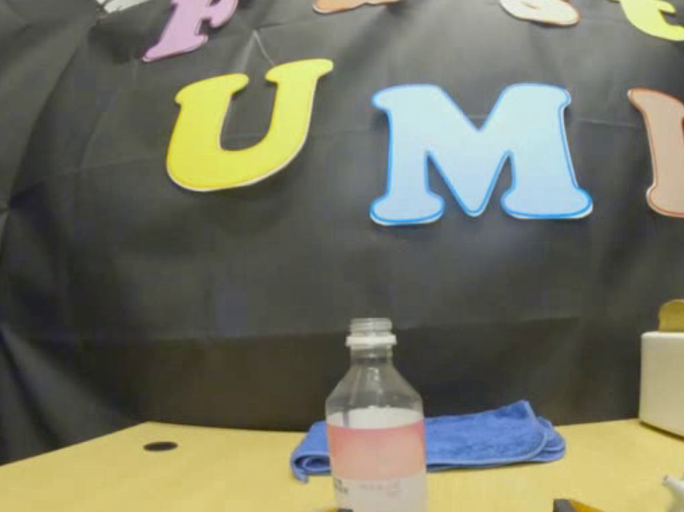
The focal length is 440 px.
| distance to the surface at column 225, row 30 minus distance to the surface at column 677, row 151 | 0.240 metres. |
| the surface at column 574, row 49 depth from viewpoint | 0.742 metres. |
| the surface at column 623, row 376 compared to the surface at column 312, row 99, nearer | The surface at column 623, row 376. |
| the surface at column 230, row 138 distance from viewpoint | 0.798 metres. |
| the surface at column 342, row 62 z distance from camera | 0.805 metres. |
